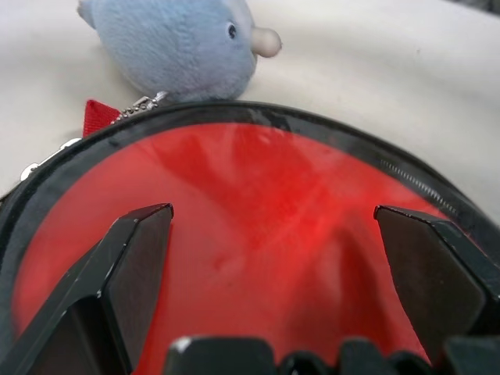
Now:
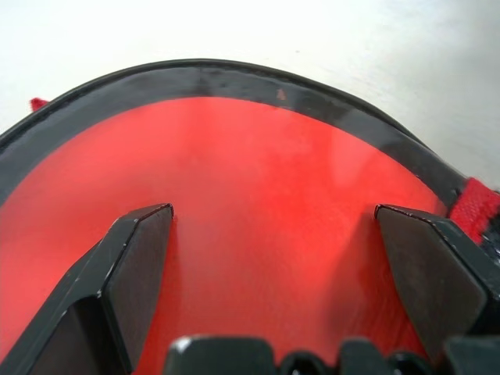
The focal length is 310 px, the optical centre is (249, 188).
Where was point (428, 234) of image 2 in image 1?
on the gripper
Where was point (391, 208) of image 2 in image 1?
on the gripper
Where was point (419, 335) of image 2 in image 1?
on the gripper
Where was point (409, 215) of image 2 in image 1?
on the gripper
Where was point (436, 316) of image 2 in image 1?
on the gripper
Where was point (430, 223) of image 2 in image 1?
on the gripper
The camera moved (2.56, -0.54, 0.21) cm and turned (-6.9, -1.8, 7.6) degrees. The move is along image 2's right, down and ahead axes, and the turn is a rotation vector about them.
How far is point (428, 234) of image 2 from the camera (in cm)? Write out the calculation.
Match in image 1: it moves with the camera, so can't triangulate
Depth ≈ 7.5 cm
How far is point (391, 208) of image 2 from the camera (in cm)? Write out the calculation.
Match in image 1: it moves with the camera, so can't triangulate
Depth ≈ 9.8 cm
